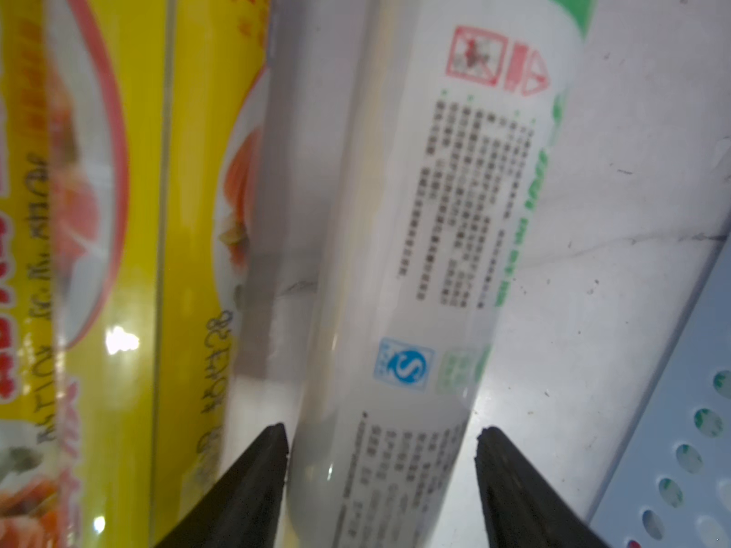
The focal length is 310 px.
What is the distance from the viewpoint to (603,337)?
4.59 inches

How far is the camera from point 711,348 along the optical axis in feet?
0.336

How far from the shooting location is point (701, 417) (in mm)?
102

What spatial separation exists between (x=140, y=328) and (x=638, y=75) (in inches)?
6.18

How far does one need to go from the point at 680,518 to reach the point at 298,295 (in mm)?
156

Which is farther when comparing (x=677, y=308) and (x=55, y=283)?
(x=677, y=308)

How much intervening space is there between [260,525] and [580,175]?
139 millimetres

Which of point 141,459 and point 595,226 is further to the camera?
point 595,226

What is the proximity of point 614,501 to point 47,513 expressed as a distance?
0.202 m

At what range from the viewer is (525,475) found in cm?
7.0

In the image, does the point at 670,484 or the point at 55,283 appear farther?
the point at 670,484

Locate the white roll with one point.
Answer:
[430, 238]

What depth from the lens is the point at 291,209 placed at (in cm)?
10.2

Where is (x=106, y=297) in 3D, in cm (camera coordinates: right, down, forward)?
(-5.2, 0.4, 6.7)

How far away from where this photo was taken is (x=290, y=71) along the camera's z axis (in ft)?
0.303

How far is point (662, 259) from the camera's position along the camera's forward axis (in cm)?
10.9

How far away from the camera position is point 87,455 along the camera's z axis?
73 millimetres

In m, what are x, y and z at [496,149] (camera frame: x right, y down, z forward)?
(0.028, -0.025, 0.063)
